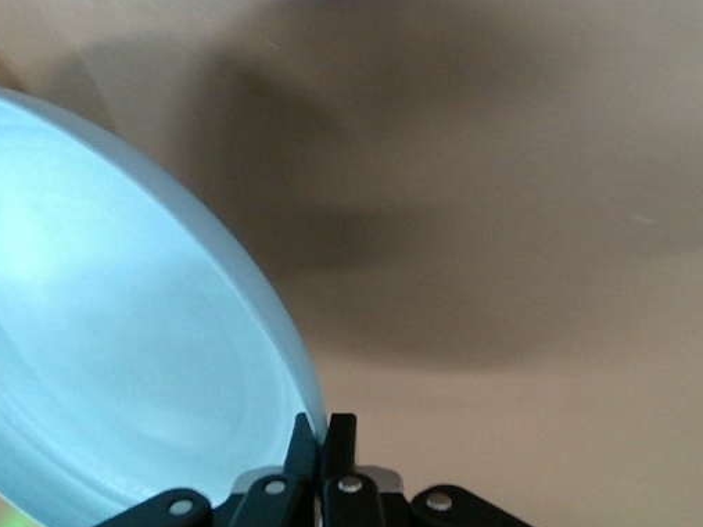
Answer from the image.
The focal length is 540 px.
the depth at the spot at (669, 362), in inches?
Estimated at 10 inches.
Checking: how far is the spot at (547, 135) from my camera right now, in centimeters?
22 centimeters, roughly.
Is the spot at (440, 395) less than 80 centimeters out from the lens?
Yes
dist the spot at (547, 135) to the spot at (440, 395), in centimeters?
Somewhere around 17 centimeters.
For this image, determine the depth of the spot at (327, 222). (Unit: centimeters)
About 27 centimeters.
